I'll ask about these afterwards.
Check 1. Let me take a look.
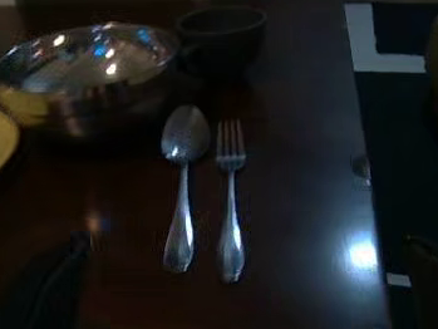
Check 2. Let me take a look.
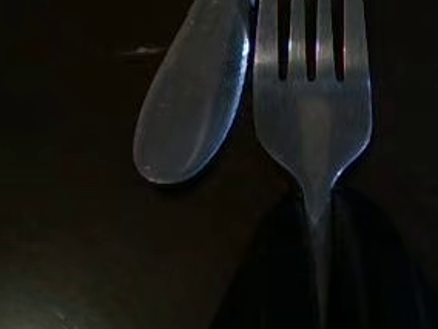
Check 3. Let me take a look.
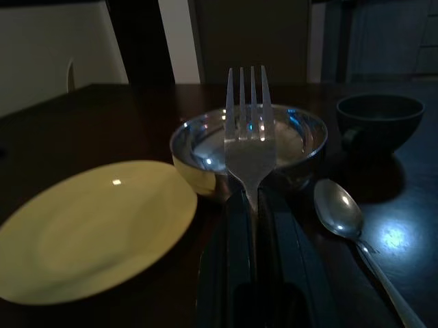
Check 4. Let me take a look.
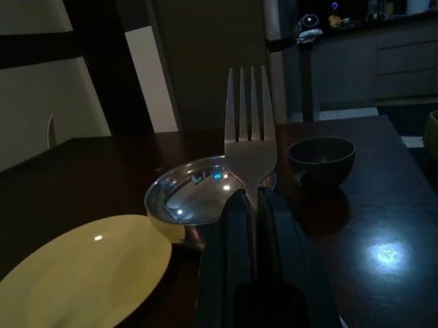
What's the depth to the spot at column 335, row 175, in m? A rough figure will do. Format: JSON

{"value_m": 0.38}

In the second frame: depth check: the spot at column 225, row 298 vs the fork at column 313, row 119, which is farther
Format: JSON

{"value": "fork at column 313, row 119"}

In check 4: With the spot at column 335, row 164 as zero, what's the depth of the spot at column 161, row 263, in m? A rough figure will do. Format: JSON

{"value_m": -0.06}

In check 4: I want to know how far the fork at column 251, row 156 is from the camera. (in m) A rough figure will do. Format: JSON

{"value_m": 0.12}

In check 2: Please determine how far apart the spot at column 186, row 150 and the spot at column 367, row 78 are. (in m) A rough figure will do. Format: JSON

{"value_m": 0.04}

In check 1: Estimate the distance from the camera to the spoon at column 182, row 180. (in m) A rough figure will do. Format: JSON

{"value_m": 0.40}

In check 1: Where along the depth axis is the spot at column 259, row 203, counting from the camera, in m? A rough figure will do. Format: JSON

{"value_m": 0.37}

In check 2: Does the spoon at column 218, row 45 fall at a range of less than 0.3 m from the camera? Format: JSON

{"value": true}

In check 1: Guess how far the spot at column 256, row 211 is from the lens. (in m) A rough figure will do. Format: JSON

{"value_m": 0.36}

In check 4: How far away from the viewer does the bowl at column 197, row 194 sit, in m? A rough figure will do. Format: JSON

{"value_m": 0.37}

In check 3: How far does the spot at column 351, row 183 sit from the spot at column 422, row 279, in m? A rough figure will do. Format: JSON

{"value_m": 0.12}

